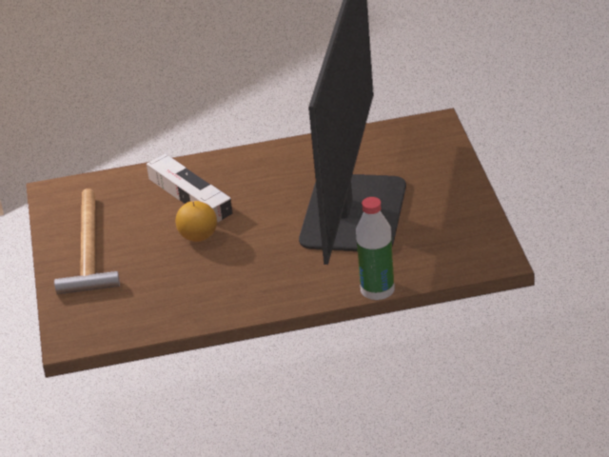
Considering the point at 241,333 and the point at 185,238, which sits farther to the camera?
the point at 185,238

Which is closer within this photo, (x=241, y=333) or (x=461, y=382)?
(x=241, y=333)

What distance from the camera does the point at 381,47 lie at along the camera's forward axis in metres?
4.59

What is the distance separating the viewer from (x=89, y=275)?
2815 millimetres

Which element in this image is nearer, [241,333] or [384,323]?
[241,333]

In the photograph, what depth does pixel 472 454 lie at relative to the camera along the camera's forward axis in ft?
10.86

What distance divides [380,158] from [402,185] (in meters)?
0.11

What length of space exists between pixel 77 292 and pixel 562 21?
2234mm

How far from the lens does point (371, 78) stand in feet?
9.96

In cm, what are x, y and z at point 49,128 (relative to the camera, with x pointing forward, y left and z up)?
(440.1, 69.5, 27.3)

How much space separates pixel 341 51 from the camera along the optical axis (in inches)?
106.50

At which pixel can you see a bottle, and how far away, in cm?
[375,251], 267.7 cm

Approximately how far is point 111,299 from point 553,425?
1056mm

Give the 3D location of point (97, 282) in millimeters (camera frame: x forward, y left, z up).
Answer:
(2808, 359, -93)

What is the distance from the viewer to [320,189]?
2.59m

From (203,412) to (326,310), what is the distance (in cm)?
82.8

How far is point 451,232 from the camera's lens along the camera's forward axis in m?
2.87

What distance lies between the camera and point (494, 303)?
3676 millimetres

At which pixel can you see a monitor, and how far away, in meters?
[342, 140], 2.754 meters
